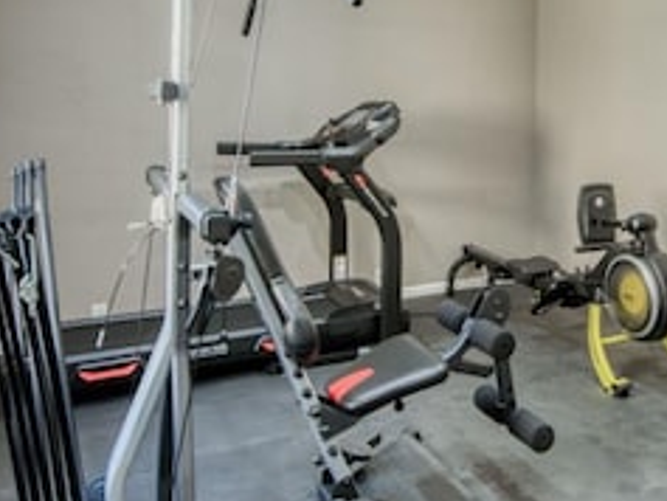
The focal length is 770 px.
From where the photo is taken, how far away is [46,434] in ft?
6.91

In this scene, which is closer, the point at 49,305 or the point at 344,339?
the point at 49,305

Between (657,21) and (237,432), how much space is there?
3.18 m

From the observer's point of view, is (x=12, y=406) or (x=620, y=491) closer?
(x=12, y=406)

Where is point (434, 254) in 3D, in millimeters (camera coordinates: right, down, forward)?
(732, 14, 5254)

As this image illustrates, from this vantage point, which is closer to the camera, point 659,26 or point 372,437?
point 372,437

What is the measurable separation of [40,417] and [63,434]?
0.08 meters

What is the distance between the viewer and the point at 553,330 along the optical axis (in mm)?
4460

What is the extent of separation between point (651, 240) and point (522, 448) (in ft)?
3.79

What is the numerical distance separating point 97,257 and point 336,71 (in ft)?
5.73

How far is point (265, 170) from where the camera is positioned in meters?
4.73

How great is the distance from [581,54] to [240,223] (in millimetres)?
3687

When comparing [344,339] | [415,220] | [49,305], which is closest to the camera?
[49,305]

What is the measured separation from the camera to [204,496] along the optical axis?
287cm

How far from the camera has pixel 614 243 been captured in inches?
145

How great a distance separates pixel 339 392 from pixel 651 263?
1.67 meters

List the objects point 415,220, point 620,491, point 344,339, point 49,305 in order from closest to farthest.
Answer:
point 49,305
point 620,491
point 344,339
point 415,220

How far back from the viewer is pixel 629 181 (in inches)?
178

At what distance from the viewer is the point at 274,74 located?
471 cm

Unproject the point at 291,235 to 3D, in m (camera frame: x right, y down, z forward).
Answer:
(-0.21, -0.12, 4.83)

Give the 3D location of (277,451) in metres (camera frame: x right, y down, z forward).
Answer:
(-0.18, 0.77, 3.19)

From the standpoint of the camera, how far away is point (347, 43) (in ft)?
15.8

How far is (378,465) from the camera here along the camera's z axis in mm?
2957
